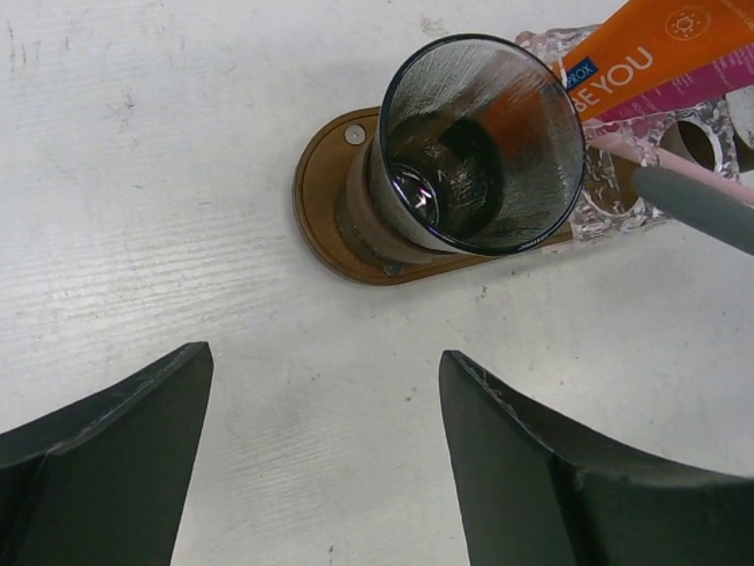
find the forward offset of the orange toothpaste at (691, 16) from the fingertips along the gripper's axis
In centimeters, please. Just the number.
11.9
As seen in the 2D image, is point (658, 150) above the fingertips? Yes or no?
yes
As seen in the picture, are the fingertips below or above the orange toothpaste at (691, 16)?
below
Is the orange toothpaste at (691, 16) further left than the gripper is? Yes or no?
no
